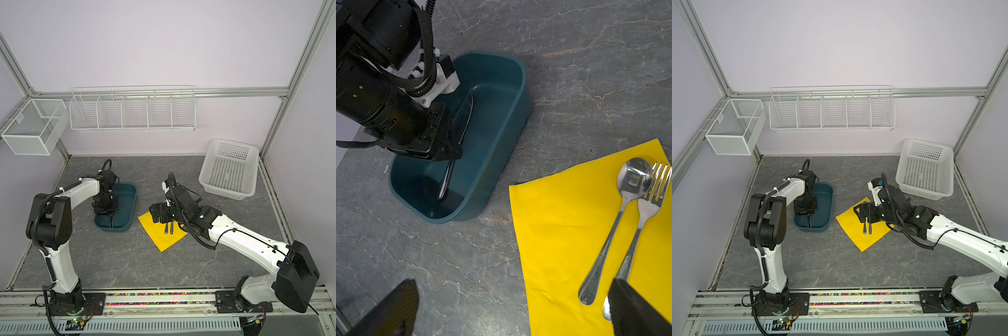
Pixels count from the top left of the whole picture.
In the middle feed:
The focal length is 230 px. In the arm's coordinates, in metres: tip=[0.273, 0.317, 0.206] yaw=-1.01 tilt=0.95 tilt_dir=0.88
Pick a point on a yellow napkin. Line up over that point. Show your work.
Yellow napkin: at (570, 248)
Spot straight below the gripper: (578, 276)
Gap right in the image ~ -0.006 m
Gap up in the image ~ 0.028 m
Image right, in the arm's axes = (cos(yaw), sin(yaw)) = (cos(-1.01), sin(-1.01)) = (0.532, -0.847)
Image up, in the arm's axes = (-sin(yaw), cos(yaw)) = (0.847, 0.532)
Move = gap right * image right + gap up * image up = -0.006 * (0.532, -0.847) + 0.028 * (0.847, 0.532) = (0.021, 0.020) m
Goal = tip + move = (0.273, 0.317) + (0.021, 0.020) = (0.294, 0.337) m
Length of the move = sqrt(0.021**2 + 0.020**2) = 0.029 m
Lined up before the move (within 0.02 m)? 0.029 >= 0.02, so no
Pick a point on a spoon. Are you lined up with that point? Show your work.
Spoon: at (613, 234)
Spot straight below the gripper: (578, 276)
Gap right in the image ~ 0.045 m
Gap up in the image ~ 0.039 m
Image right, in the arm's axes = (cos(yaw), sin(yaw)) = (cos(-1.01), sin(-1.01)) = (0.532, -0.847)
Image up, in the arm's axes = (-sin(yaw), cos(yaw)) = (0.847, 0.532)
Move = gap right * image right + gap up * image up = 0.045 * (0.532, -0.847) + 0.039 * (0.847, 0.532) = (0.057, -0.017) m
Goal = tip + move = (0.273, 0.317) + (0.057, -0.017) = (0.330, 0.300) m
Length of the move = sqrt(0.057**2 + (-0.017)**2) = 0.059 m
Lined up (within 0.02 m)? 0.059 >= 0.02, so no
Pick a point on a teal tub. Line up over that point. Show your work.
Teal tub: at (511, 137)
Spot straight below the gripper: (578, 276)
Gap right in the image ~ -0.063 m
Gap up in the image ~ 0.163 m
Image right, in the arm's axes = (cos(yaw), sin(yaw)) = (cos(-1.01), sin(-1.01)) = (0.532, -0.847)
Image up, in the arm's axes = (-sin(yaw), cos(yaw)) = (0.847, 0.532)
Move = gap right * image right + gap up * image up = -0.063 * (0.532, -0.847) + 0.163 * (0.847, 0.532) = (0.105, 0.140) m
Goal = tip + move = (0.273, 0.317) + (0.105, 0.140) = (0.378, 0.457) m
Length of the move = sqrt(0.105**2 + 0.140**2) = 0.175 m
Lined up before the move (within 0.02 m)? 0.175 >= 0.02, so no
